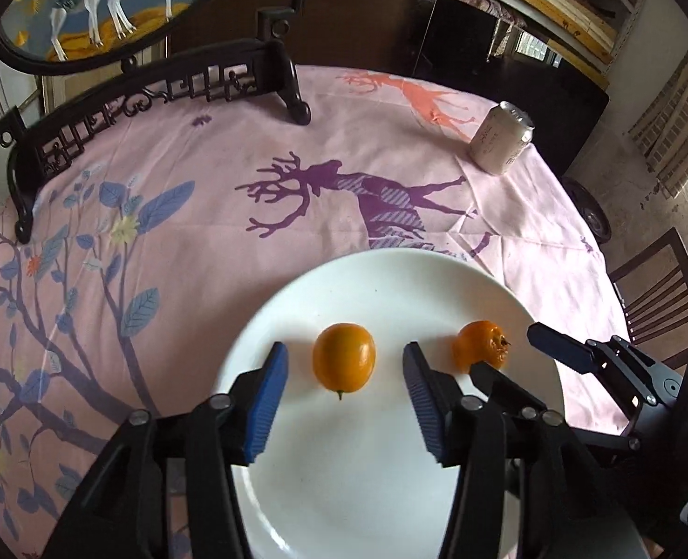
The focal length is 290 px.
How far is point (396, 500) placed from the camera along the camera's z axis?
0.14m

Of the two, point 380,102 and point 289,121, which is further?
point 380,102

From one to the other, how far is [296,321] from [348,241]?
8.5 centimetres

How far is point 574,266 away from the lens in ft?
0.91

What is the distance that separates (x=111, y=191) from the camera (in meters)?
0.21

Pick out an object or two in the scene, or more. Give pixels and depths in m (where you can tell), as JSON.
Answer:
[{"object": "smooth orange fruit", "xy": [343, 357], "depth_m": 0.154}, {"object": "wooden chair", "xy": [652, 296]}, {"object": "pale drink can", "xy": [503, 138], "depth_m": 0.279}, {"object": "dark carved wooden stand", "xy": [158, 96], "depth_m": 0.226}, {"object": "white plate", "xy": [391, 282], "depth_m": 0.199}]

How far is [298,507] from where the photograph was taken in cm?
13.2

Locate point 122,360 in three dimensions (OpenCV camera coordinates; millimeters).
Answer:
(-159, 59, 154)

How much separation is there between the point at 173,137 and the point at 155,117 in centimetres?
7.2

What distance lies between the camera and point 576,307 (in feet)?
0.82

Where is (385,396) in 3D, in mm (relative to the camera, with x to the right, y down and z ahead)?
(27, 77, 177)

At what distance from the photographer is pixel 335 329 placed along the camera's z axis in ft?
0.54

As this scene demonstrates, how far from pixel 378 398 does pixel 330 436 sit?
0.04m

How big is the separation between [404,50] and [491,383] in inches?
41.04

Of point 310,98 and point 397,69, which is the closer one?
point 310,98

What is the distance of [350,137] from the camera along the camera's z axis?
30.1cm

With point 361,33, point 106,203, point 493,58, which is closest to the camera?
point 106,203

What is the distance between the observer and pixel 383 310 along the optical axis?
0.20 m
